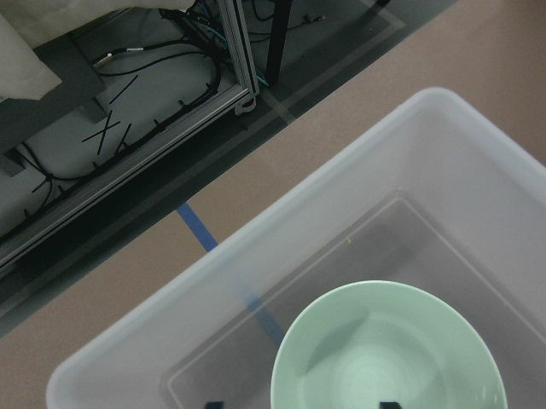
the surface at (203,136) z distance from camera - 129.0 cm
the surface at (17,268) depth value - 117.2 cm
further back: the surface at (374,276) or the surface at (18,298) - the surface at (18,298)
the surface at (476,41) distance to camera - 33.9 cm
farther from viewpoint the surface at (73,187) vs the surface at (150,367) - the surface at (73,187)
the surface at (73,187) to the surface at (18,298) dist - 36.2 cm
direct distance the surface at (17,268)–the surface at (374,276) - 122.9 cm
